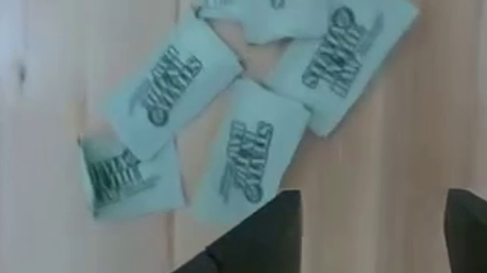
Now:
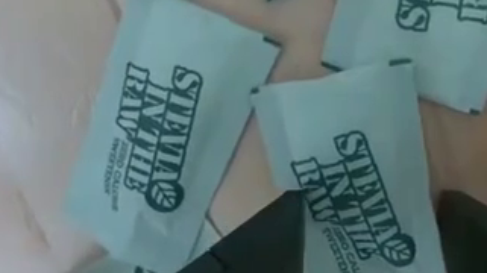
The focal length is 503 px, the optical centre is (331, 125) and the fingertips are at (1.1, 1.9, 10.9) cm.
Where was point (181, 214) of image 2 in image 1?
[161, 130]
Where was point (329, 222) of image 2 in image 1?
[232, 159]
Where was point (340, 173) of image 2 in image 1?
[251, 139]
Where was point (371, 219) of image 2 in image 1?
[251, 169]
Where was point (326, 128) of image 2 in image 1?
[258, 115]
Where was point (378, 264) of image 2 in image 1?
[240, 194]
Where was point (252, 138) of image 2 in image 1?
[217, 104]
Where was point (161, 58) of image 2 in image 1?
[187, 49]
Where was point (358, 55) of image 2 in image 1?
[280, 87]
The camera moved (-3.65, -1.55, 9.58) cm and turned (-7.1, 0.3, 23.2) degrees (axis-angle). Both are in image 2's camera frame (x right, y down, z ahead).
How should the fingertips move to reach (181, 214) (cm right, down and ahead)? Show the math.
In image 1: (161, 130)
Lens distortion: small
With the camera's turn undone = (161, 130) rotated by (7.1, -0.3, -23.2) degrees = (162, 136)
Disparity in y = 136 - 214 = -78 px
Pixels from centre = 136 - 125 = 11 px
Depth = (focal length * move down - pixels from centre * move ahead) / disparity = (503 * (-1.55) - 11 * 9.58) / (-78) = (-779.65 - 105.38) / (-78) = -885.03 / (-78) = 11.3 cm
Right of the camera = (x - centre x) * depth / focal length = (181 - 331) * 11.3 / 503 = -3.4 cm
Down from the camera = (y - centre y) * depth / focal length = (214 - 125) * 11.3 / 503 = 2.0 cm
Offset = (right, down, depth) - fingertips = (-3.4, 2.0, 11.3) - (1.1, 1.9, 10.9) = (-4.5, 0.1, 0.4) cm
Between the fingers? maybe
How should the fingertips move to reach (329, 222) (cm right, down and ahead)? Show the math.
In image 1: (232, 159)
Lens distortion: small
With the camera's turn undone = (232, 159) rotated by (7.1, -0.3, -23.2) degrees = (239, 135)
Disparity in x = 239 - 329 = -90 px
Pixels from centre = 239 - 331 = -92 px
Depth = (focal length * move right - pixels from centre * move ahead) / disparity = (503 * (-3.65) - (-92) * 9.58) / (-90) = (-1835.95 - (-881.36)) / (-90) = -954.59 / (-90) = 10.6 cm
Right of the camera = (x - centre x) * depth / focal length = (329 - 331) * 10.6 / 503 = 0.0 cm
Down from the camera = (y - centre y) * depth / focal length = (222 - 125) * 10.6 / 503 = 2.0 cm
Offset = (right, down, depth) - fingertips = (0.0, 2.0, 10.6) - (1.1, 1.9, 10.9) = (-1.1, 0.1, -0.3) cm
Between the fingers? yes
